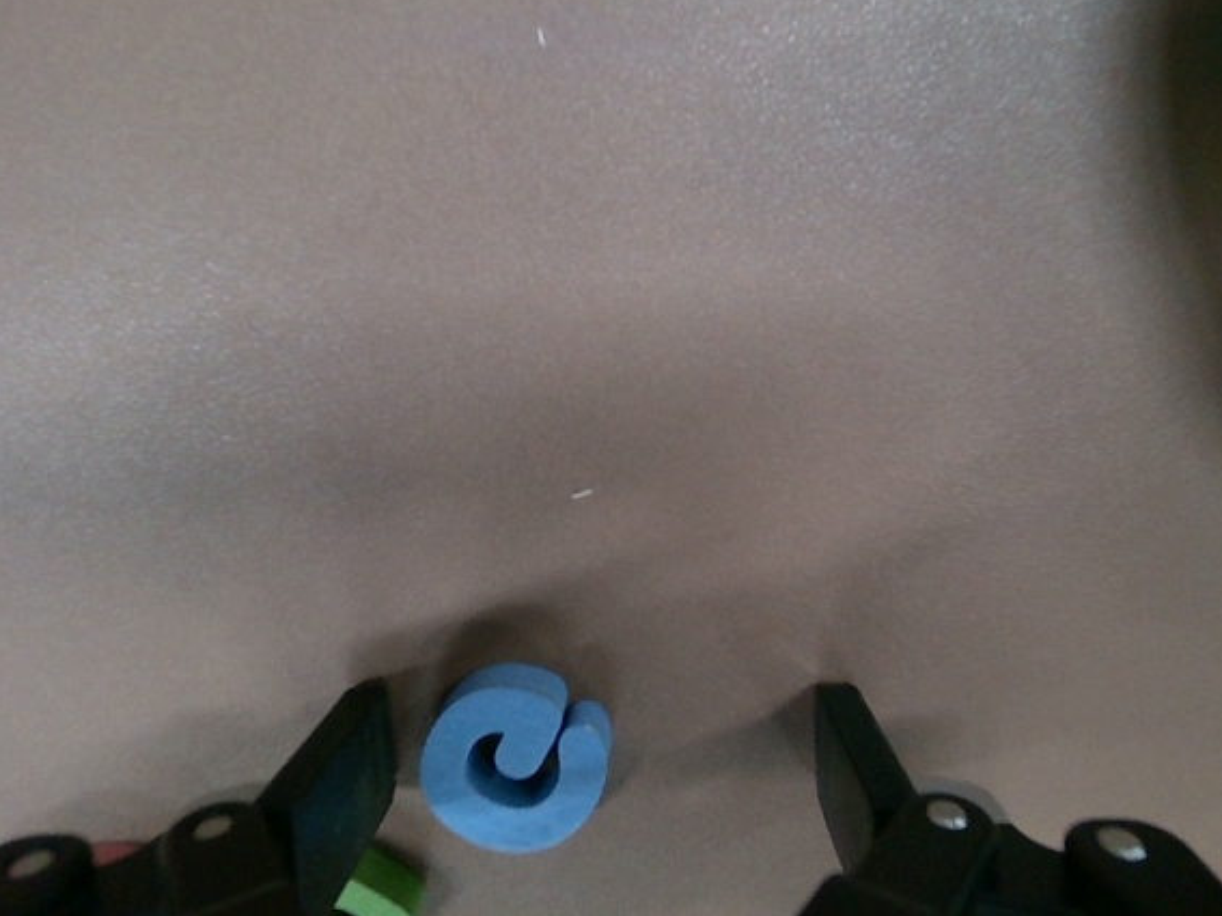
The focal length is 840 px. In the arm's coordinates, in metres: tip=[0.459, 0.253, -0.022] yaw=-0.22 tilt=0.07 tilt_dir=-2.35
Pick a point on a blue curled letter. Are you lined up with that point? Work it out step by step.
Blue curled letter: pixel (514, 766)
Going straight down, the gripper lands at: (600, 708)
Error right in the image: about -0.012 m
Error up in the image: about 0.002 m
Image right, in the arm's axes = (cos(yaw), sin(yaw)) = (cos(-0.22), sin(-0.22)) = (0.976, -0.218)
Image up, in the arm's axes = (-sin(yaw), cos(yaw)) = (0.218, 0.976)
Move = error right * image right + error up * image up = -0.012 * (0.976, -0.218) + 0.002 * (0.218, 0.976) = (-0.011, 0.005) m
Target = tip + move = (0.459, 0.253) + (-0.011, 0.005) = (0.448, 0.258) m
Length of the move = sqrt((-0.011)^2 + 0.005^2) = 0.012 m
Lined up (within 0.02 m)? 0.012 < 0.02, so yes
